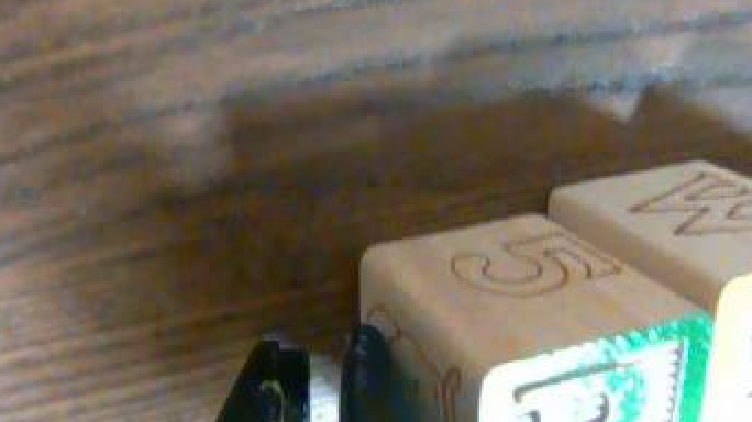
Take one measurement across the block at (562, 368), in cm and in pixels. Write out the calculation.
Real size ≈ 3.4 cm
Endpoints: (401, 368), (704, 368)
Size in pixels = 704 - 401 = 303 px
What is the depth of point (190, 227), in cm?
9.0
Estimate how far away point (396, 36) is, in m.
0.092
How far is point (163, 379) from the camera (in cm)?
9.5
